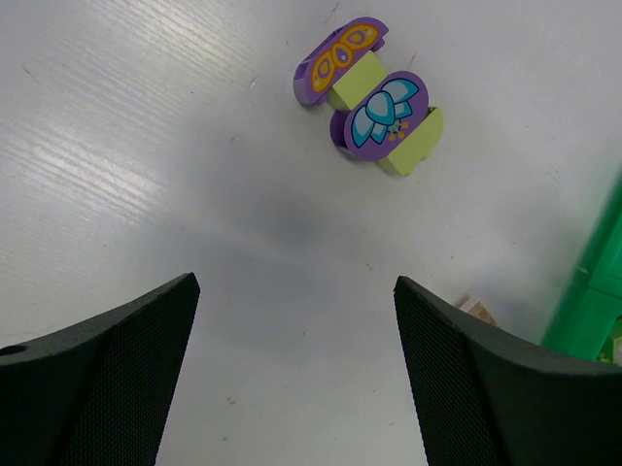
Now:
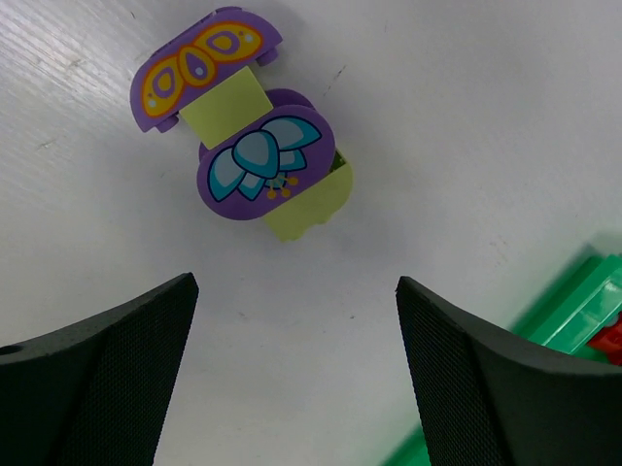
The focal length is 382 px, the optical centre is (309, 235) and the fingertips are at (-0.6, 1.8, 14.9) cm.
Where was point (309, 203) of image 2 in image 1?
[416, 141]
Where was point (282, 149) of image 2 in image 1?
[395, 103]
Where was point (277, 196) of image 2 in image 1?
[395, 138]
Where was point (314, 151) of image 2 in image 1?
[415, 101]
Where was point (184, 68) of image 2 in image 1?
[334, 57]
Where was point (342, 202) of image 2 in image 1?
[437, 139]
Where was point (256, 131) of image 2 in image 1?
[378, 92]
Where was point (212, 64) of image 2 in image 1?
[350, 51]
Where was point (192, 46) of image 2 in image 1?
[339, 42]
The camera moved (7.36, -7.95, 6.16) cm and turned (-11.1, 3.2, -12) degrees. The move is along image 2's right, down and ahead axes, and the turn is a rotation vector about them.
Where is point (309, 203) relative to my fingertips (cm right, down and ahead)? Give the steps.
Same point in image 1: (416, 141)
Lens distortion: small
Corrected for the turn = (416, 141) rotated by (11.1, -3.2, 12) degrees = (425, 84)
Shift in y = 84 - 203 = -119 px
Pixels from centre = 84 - 235 = -151 px
Depth = (focal length · move down - pixels from centre · move ahead) / shift = (382 · (-7.95) - (-151) · 6.16) / (-119) = (-3036.9 - (-930.16)) / (-119) = -2106.74 / (-119) = 17.7 cm
Right of the camera = (x - centre x) · depth / focal length = (309 - 309) · 17.7 / 382 = 0.0 cm
Down from the camera = (y - centre y) · depth / focal length = (203 - 235) · 17.7 / 382 = -1.5 cm
From the fingertips = (right, down, depth) - fingertips = (0.0, -1.5, 17.7) - (-0.6, 1.8, 14.9) = (0.6, -3.3, 2.8) cm
Between the fingers? no
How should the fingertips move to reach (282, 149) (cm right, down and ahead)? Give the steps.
Same point in image 1: (395, 103)
Lens distortion: small
Corrected for the turn = (395, 103) rotated by (11.1, -3.2, 12) degrees = (415, 37)
Shift in x = 415 - 282 = 133 px
Pixels from centre = 415 - 309 = 106 px
Depth = (focal length · move right - pixels from centre · move ahead) / shift = (382 · 7.36 - 106 · 6.16) / 133 = (2811.52 - 652.96) / 133 = 2158.56 / 133 = 16.2 cm
Right of the camera = (x - centre x) · depth / focal length = (282 - 309) · 16.2 / 382 = -1.1 cm
Down from the camera = (y - centre y) · depth / focal length = (149 - 235) · 16.2 / 382 = -3.6 cm
From the fingertips = (right, down, depth) - fingertips = (-1.1, -3.6, 16.2) - (-0.6, 1.8, 14.9) = (-0.5, -5.4, 1.3) cm
Between the fingers? no
